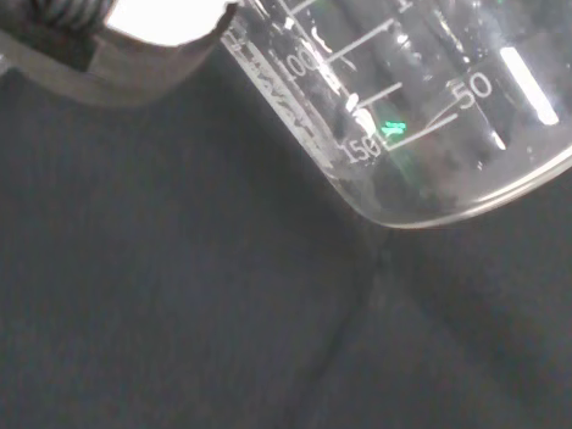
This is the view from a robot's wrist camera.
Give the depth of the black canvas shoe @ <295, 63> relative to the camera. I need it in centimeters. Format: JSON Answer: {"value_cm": null}
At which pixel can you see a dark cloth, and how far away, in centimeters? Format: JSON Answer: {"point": [117, 379], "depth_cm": 25.5}
